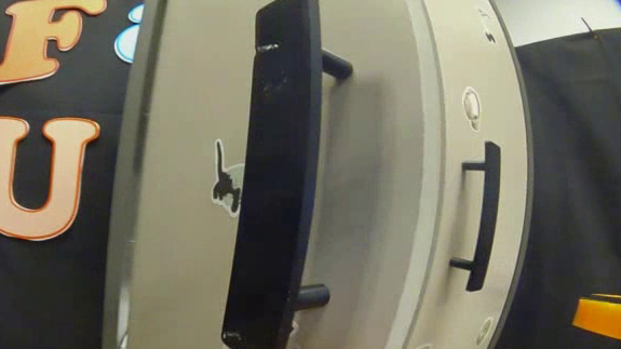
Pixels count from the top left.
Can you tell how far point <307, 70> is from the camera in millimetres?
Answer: About 116 mm
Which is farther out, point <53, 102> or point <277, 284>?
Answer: Point <53, 102>
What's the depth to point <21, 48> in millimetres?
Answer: About 551 mm
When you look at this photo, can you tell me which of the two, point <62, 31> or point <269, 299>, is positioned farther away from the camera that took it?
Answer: Point <62, 31>
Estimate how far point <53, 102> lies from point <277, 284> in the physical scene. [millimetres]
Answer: About 736 mm
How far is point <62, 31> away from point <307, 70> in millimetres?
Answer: About 799 mm
